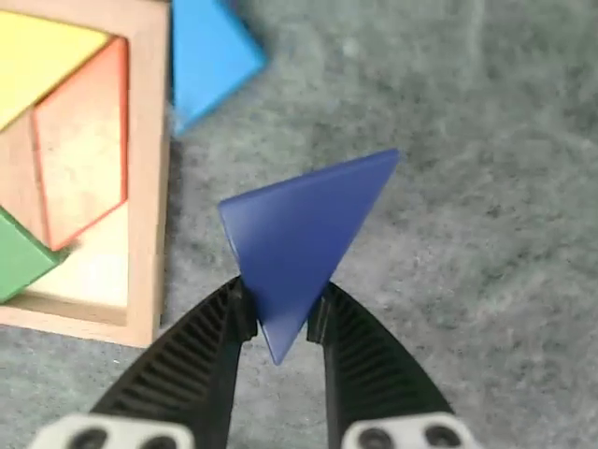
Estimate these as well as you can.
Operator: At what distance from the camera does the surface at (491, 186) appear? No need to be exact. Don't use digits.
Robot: fourteen centimetres
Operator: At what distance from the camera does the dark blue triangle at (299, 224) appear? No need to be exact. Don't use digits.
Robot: ten centimetres
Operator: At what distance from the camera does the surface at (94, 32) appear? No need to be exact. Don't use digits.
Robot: eleven centimetres
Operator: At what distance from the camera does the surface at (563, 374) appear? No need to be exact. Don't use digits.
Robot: seventeen centimetres
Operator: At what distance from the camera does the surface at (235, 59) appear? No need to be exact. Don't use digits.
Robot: eleven centimetres
